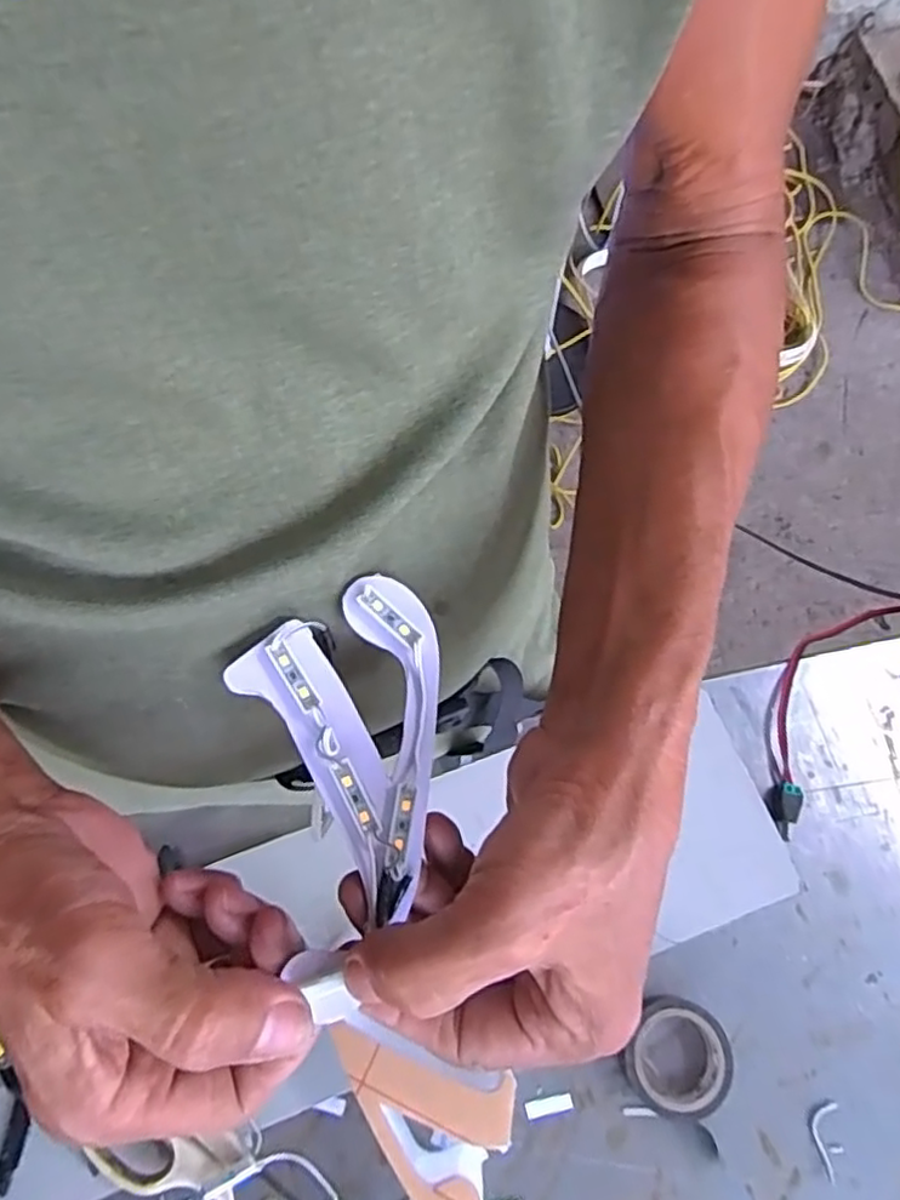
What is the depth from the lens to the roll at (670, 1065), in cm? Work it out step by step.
Edge pixels: (673, 995), (673, 1119)
Actual span across the line of sight ≈ 6.7 cm
Span in the image = 1119 - 995 = 124 px
Focal length ≈ 760 px
Distance = focal length * actual span / span in the image = 760 * 6.7 / 124 = 41.1 cm
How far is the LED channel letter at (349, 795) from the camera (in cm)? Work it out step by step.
Edge pixels: (277, 629), (355, 1015)
Actual span across the line of sight ≈ 12.8 cm
Span in the image = sqrt((355 - 277)^2 + (1015 - 629)^2) = 394 px
Distance = focal length * actual span / span in the image = 760 * 12.8 / 394 = 24.7 cm
